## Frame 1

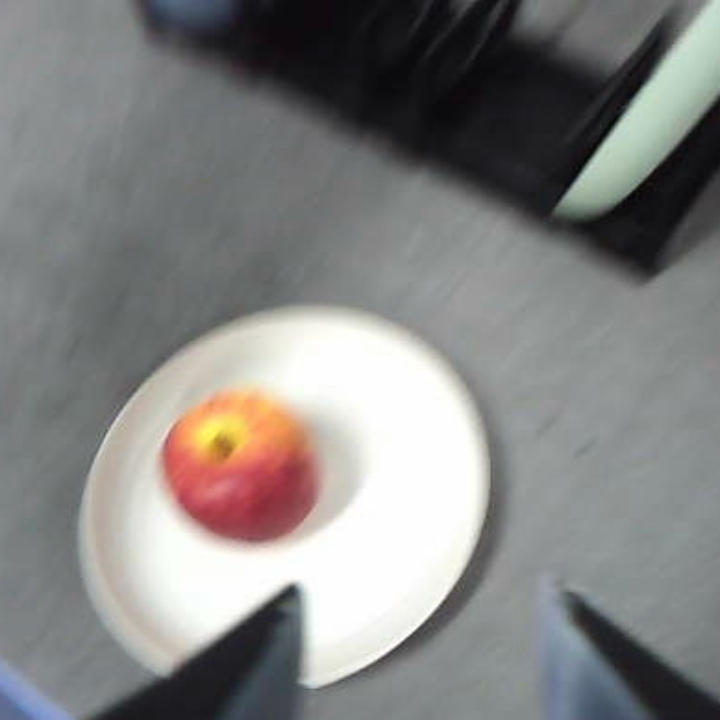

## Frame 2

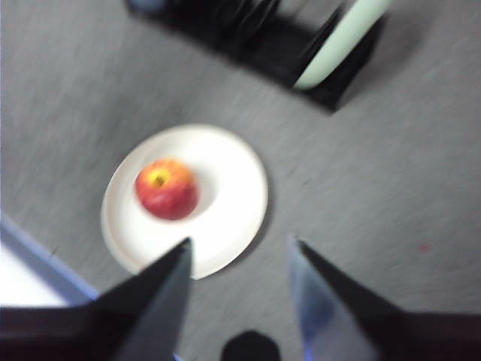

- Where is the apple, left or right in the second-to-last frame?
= left
